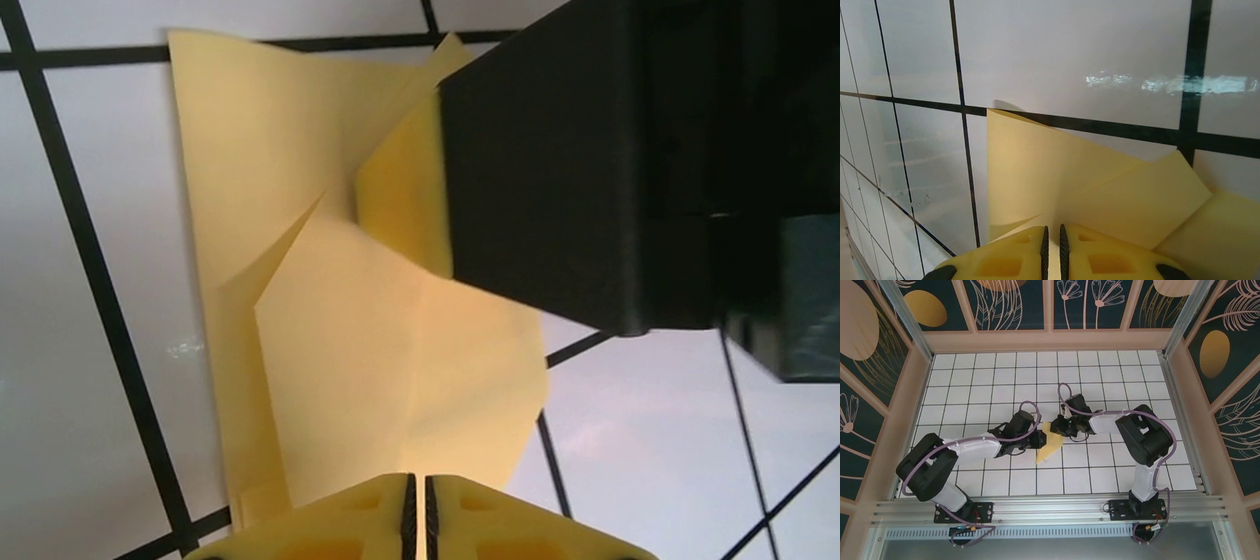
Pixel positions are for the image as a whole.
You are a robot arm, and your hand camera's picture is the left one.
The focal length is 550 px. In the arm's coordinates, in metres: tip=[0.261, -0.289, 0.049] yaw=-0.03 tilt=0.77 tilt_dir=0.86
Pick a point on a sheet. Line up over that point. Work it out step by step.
Sheet: pixel (375, 351)
Where the gripper would land: (326, 460)
Gap right in the image: about 0.012 m
Gap up in the image: about 0.025 m
Image right, in the arm's axes = (cos(yaw), sin(yaw)) = (cos(-0.03), sin(-0.03)) = (1.000, -0.030)
Image up, in the arm's axes = (-sin(yaw), cos(yaw)) = (0.030, 1.000)
Move = gap right * image right + gap up * image up = 0.012 * (1.000, -0.030) + 0.025 * (0.030, 1.000) = (0.013, 0.025) m
New position = tip + move = (0.261, -0.289) + (0.013, 0.025) = (0.274, -0.264) m
Length of the move = sqrt(0.013^2 + 0.025^2) = 0.028 m
Lined up to begin with (within 0.02 m)? 0.028 >= 0.02, so no
